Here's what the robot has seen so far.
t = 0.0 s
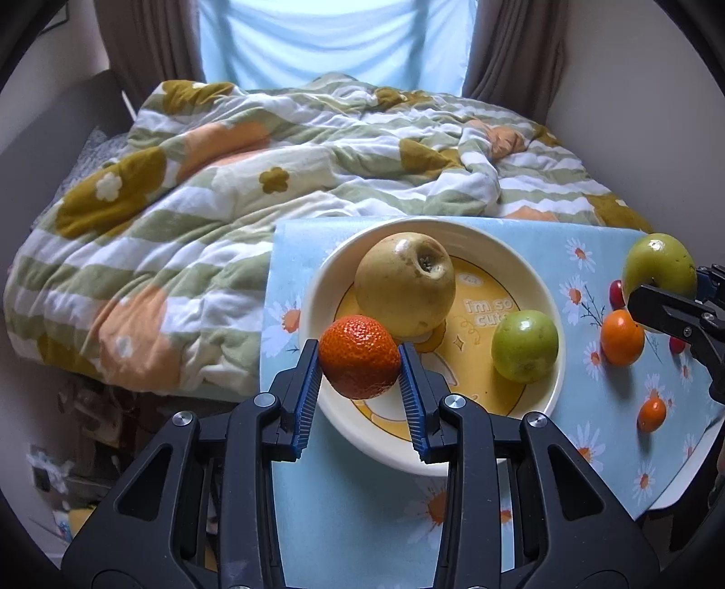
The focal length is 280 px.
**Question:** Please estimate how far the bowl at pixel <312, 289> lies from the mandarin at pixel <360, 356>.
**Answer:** 9.9cm

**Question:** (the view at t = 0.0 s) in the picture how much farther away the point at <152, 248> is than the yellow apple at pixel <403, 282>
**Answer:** 30.1cm

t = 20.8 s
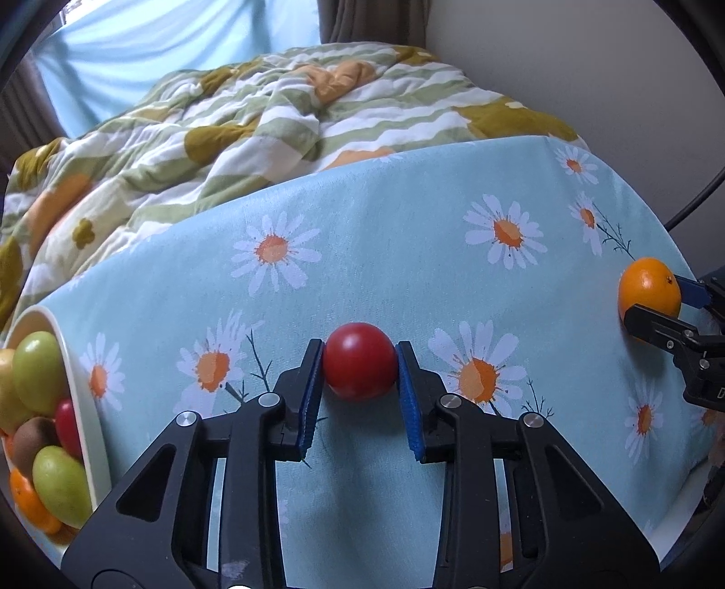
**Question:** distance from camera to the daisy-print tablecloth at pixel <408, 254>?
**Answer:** 15.5cm

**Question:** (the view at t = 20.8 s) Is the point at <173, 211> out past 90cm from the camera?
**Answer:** No

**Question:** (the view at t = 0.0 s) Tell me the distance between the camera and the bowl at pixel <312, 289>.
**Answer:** 19.1cm

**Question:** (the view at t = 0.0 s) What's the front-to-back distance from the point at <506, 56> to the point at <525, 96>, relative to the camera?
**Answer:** 16.9cm

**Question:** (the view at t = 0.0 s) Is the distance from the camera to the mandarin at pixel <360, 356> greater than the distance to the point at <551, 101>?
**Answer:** No

